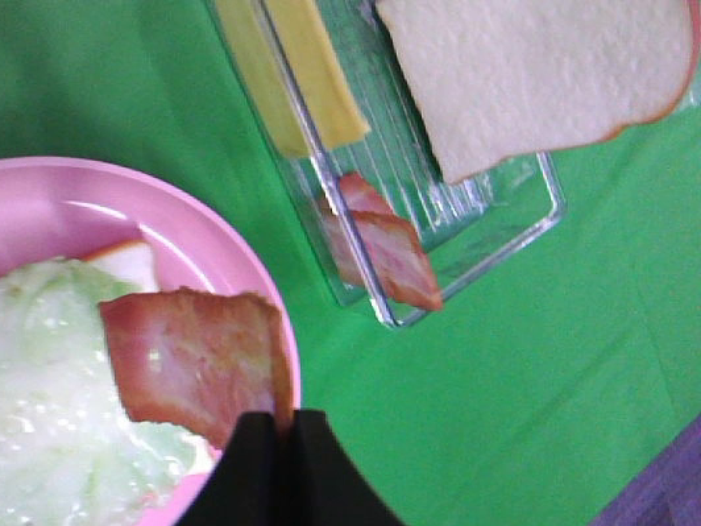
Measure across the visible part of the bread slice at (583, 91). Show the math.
Actual span ≈ 12.7 cm
Edge pixels: (411, 91), (684, 91)
Apparent span = 684 − 411 = 273 px
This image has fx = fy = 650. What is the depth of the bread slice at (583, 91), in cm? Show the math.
Distance = focal length × actual span ÷ apparent span = 650 × 12.7 ÷ 273 = 30.2 cm
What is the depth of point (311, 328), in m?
0.340
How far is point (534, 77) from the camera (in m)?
0.313
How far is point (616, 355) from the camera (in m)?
0.461
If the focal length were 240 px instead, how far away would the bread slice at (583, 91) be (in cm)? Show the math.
Distance = focal length × actual span ÷ apparent span = 240 × 12.7 ÷ 273 = 11.2 cm
